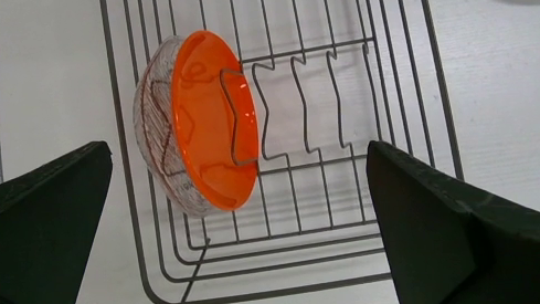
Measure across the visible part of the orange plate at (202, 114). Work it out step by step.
True size: about 14.2 cm
Opposite edges: (203, 31), (225, 209)
Apparent size = sqrt((225 - 203)^2 + (209 - 31)^2) = 179 px
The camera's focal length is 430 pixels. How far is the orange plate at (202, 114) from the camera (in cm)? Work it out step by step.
Distance from the camera = focal length * true size / apparent size = 430 * 14.2 / 179 = 34.1 cm
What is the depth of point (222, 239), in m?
0.431
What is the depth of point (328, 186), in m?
0.429
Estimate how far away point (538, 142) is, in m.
0.422
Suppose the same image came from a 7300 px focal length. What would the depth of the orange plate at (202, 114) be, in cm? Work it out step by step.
Distance from the camera = focal length * true size / apparent size = 7300 * 14.2 / 179 = 579.1 cm
